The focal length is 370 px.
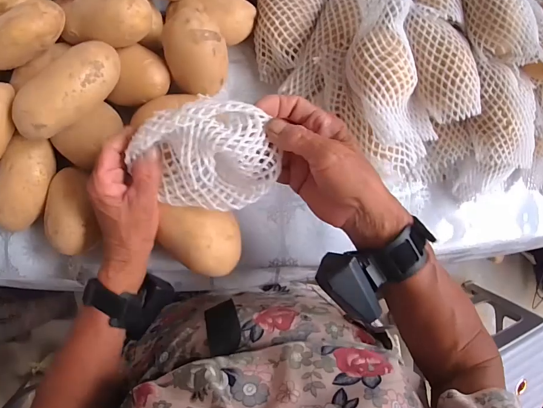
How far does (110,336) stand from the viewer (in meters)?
0.297

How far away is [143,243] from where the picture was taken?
12.29 inches

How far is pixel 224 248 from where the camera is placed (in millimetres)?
332

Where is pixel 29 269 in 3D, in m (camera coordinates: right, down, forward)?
(-0.286, 0.080, 0.372)

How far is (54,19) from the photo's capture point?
282 millimetres

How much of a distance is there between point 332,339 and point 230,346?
0.096m

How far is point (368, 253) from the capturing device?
301 mm

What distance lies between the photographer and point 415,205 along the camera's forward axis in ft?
1.450

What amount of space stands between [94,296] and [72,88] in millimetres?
189

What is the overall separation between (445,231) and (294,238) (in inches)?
7.84

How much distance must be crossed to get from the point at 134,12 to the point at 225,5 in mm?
116

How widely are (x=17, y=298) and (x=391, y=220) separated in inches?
31.77

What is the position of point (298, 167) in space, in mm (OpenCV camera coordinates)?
(24, -31, 324)

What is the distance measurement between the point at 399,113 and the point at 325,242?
0.163 m

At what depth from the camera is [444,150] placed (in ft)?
1.324

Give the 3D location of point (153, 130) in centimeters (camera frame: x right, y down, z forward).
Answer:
(-9.1, -5.8, 27.8)

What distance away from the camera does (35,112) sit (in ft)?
0.914

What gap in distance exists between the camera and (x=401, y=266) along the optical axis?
0.284m
